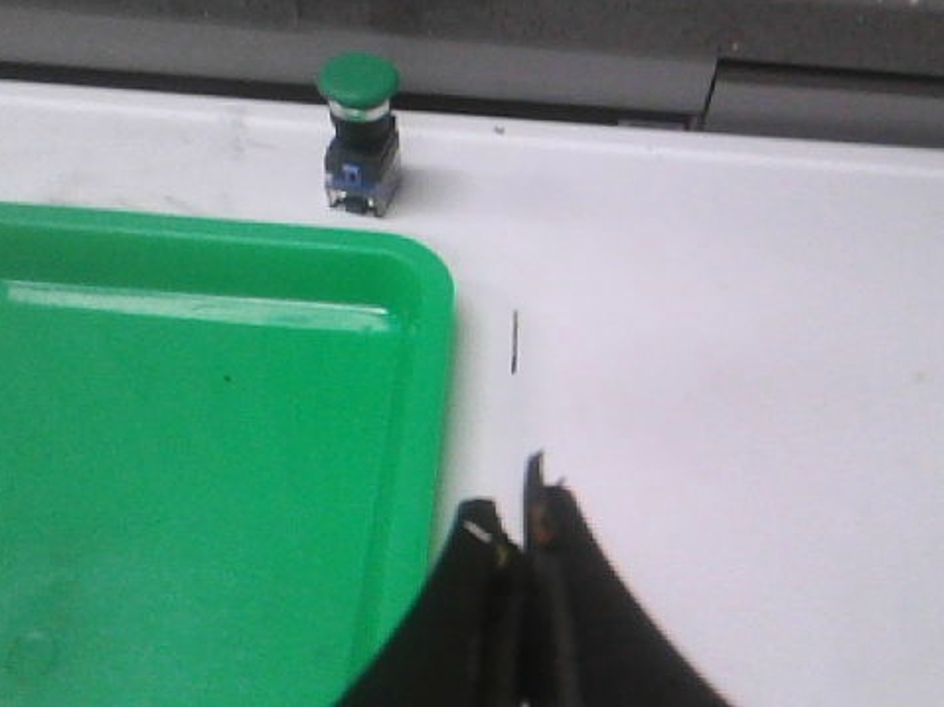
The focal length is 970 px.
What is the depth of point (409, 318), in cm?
43.7
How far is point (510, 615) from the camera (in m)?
0.088
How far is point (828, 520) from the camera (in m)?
0.396
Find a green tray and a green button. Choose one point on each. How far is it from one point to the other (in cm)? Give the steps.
Green tray: at (158, 427), depth: about 39.9 cm
Green button: at (356, 79), depth: about 45.1 cm
Gap in the image plane: about 17.1 cm
Depth gap = 45.1 - 39.9 = 5.2 cm
Total distance = sqrt(gap in the image plane^2 + depth gap^2) = sqrt(17.1^2 + 5.2^2) = 17.9 cm
